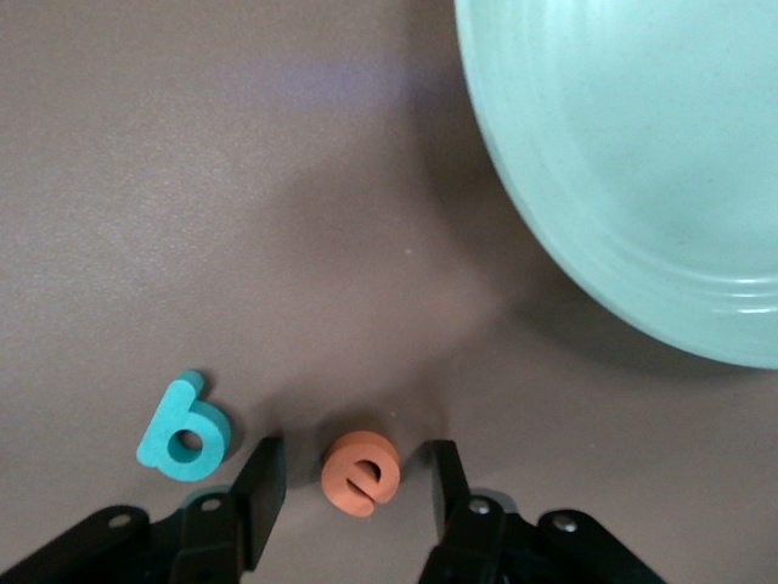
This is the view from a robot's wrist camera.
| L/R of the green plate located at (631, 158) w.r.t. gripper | Right. |
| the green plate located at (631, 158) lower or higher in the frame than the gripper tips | Higher. |
